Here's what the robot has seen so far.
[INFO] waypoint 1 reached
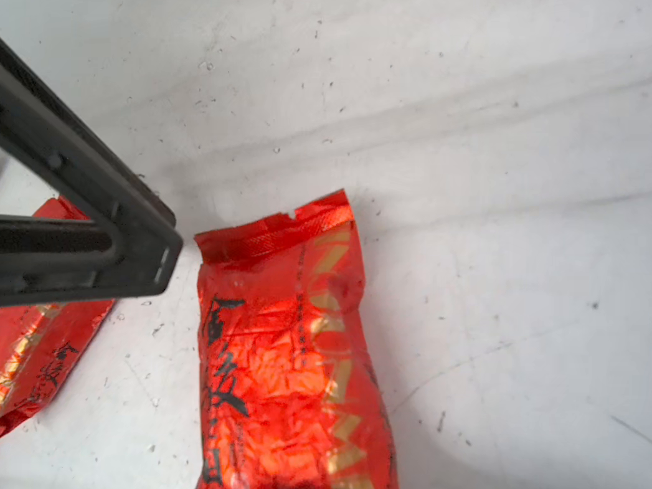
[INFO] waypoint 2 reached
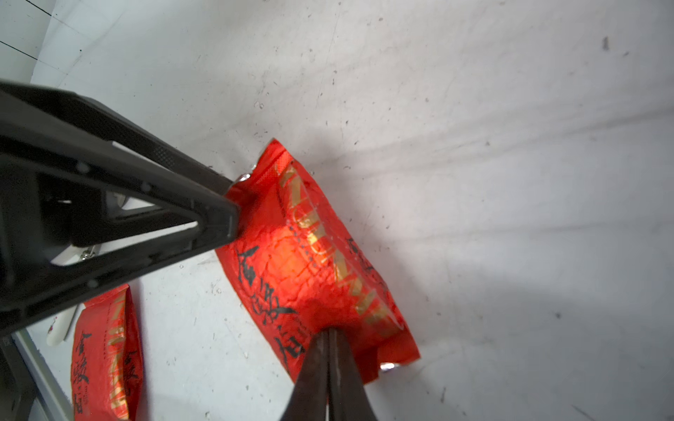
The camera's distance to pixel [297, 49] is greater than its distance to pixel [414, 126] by 38 mm.
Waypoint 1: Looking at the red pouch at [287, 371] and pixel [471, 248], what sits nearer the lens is the red pouch at [287, 371].
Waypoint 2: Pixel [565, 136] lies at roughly 84 mm from the camera.
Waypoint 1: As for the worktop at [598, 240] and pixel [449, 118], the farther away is pixel [449, 118].
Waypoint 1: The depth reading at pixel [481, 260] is 128 mm.
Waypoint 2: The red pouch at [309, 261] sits 90 mm from the camera.
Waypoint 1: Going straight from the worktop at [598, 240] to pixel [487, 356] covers 40 mm.
